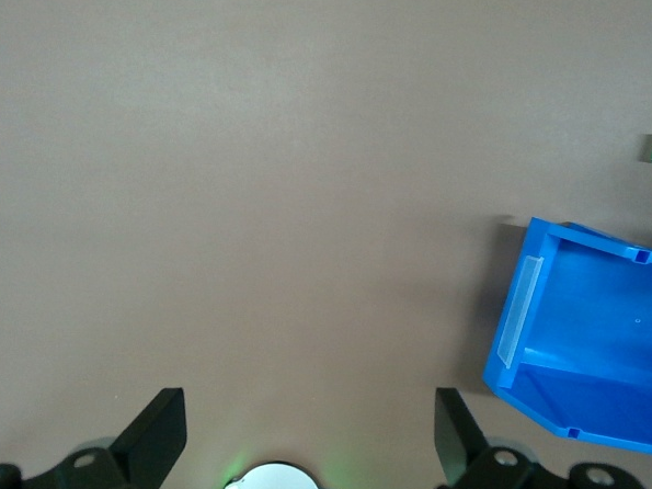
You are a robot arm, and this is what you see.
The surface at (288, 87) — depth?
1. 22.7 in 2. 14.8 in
1
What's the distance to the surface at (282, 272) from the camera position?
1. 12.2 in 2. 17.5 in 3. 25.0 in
3
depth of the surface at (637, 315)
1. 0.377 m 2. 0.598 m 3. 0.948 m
2
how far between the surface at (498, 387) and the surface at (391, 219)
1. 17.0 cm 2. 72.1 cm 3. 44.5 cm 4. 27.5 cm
4
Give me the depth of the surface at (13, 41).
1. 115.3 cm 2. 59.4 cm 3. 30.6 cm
2
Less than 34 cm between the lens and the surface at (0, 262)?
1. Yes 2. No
2
